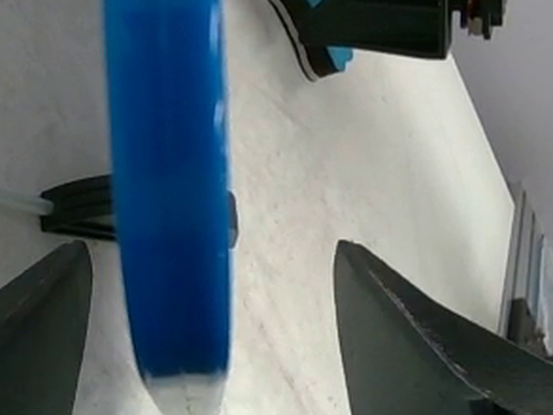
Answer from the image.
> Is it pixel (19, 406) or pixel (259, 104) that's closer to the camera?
pixel (19, 406)
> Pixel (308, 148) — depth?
402 mm
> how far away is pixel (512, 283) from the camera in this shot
700 mm
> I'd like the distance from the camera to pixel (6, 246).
210 mm
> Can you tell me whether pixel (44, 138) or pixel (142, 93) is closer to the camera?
pixel (142, 93)
